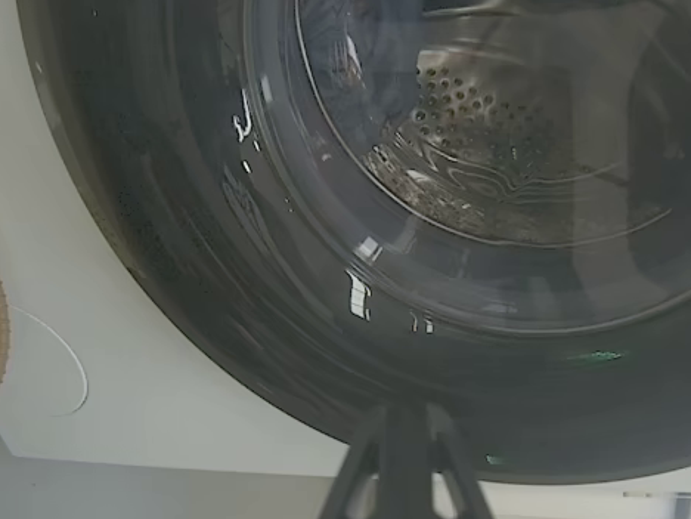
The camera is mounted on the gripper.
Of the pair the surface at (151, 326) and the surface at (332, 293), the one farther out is the surface at (151, 326).
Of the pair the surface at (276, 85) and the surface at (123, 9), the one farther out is the surface at (276, 85).
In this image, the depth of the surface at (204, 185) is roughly 38.6 cm.
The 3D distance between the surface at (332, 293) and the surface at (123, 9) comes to 17.6 cm.
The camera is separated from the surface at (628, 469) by 39.8 cm.
